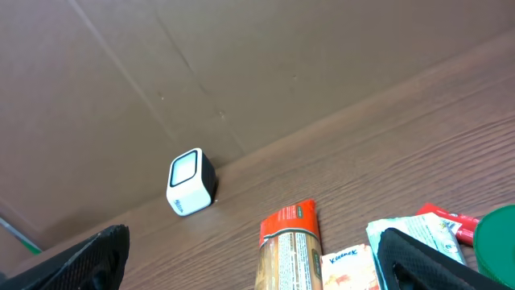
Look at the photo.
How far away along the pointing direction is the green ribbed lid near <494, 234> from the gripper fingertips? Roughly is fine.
roughly 5 centimeters
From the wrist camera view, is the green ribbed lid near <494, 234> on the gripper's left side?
no
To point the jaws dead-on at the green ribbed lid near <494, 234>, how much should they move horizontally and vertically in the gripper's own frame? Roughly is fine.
right by 14 centimeters and down by 4 centimeters
